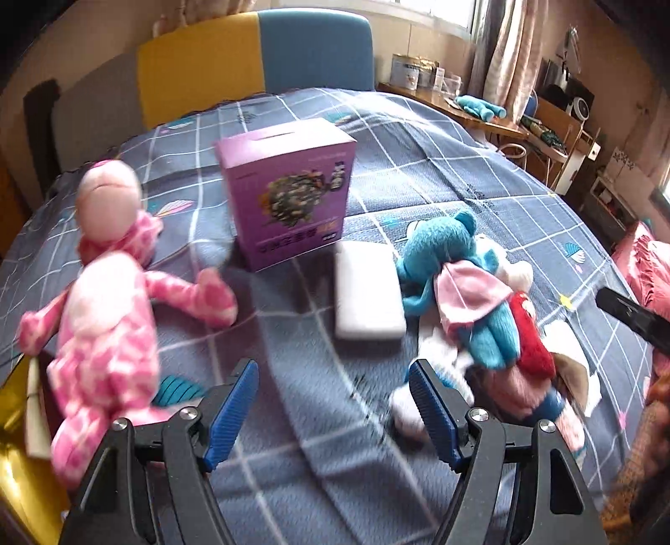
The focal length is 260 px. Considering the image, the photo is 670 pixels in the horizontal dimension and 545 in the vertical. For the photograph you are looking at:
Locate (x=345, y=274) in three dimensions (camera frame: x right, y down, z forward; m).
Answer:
(0.011, -0.015, 0.223)

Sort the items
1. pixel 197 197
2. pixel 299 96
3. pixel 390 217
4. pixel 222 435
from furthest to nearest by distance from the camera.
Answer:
pixel 299 96, pixel 197 197, pixel 390 217, pixel 222 435

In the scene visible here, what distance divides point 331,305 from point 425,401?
14.5 cm

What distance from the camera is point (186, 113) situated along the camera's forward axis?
20.38 inches

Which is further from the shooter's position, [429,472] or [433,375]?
[429,472]

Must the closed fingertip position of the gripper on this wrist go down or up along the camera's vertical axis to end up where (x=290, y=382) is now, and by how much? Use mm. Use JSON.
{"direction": "down", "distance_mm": 27}

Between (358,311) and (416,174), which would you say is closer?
(358,311)

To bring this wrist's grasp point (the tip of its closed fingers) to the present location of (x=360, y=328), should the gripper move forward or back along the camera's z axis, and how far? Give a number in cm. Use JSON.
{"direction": "forward", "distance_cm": 6.7}

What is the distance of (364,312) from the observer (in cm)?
20.4

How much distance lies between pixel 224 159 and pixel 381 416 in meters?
0.215

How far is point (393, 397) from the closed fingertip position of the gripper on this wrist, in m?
0.057

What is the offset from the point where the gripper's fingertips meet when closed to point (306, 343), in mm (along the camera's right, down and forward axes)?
(-21, 6, 72)

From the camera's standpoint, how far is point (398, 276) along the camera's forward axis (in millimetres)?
246

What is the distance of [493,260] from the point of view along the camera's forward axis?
7.52 inches

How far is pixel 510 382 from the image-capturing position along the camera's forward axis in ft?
0.517

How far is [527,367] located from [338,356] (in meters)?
0.157

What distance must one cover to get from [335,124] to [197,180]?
26.9 cm

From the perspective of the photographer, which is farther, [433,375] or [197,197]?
[197,197]

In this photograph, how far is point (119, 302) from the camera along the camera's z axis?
12.9cm

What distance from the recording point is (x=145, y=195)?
1.087ft

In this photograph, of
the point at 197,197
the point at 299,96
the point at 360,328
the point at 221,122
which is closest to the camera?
the point at 360,328

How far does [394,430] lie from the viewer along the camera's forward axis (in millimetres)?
156

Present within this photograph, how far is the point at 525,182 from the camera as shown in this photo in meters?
0.406

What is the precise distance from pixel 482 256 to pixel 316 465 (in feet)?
0.696

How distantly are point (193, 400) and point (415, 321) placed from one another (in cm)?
19.8

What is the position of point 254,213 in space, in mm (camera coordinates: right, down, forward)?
(-60, -61, 185)

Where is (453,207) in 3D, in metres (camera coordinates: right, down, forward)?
(0.170, -0.119, 0.320)
